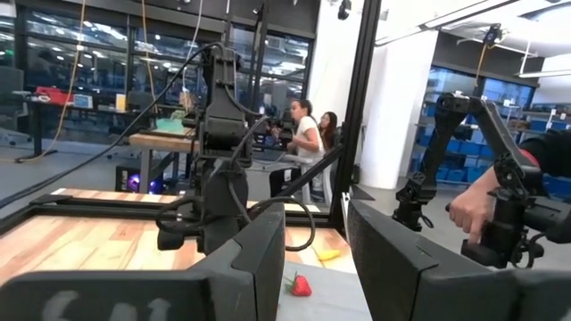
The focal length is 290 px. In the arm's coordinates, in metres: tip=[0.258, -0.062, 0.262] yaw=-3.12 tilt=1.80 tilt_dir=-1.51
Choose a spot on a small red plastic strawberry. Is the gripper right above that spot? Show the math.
Small red plastic strawberry: pixel (298, 288)
Going straight down, the gripper lands: below the picture
Offset right in the picture ≈ 0.042 m
Offset up in the picture ≈ 0.353 m
Picture right, in the arm's axes = (cos(yaw), sin(yaw)) = (cos(-3.12), sin(-3.12)) = (-1.000, -0.022)
Picture up, in the arm's axes = (-sin(yaw), cos(yaw)) = (0.022, -1.000)
Move = offset right · picture right + offset up · picture up = 0.042 · (-1.000, -0.022) + 0.353 · (0.022, -1.000) = (-0.034, -0.354) m
Goal = tip + move = (0.258, -0.062) + (-0.034, -0.354) = (0.224, -0.416) m
Distance to move = √((-0.034)² + (-0.354)²) = 0.356 m
Lined up (within 0.02 m)? 0.356 ≥ 0.02, so no
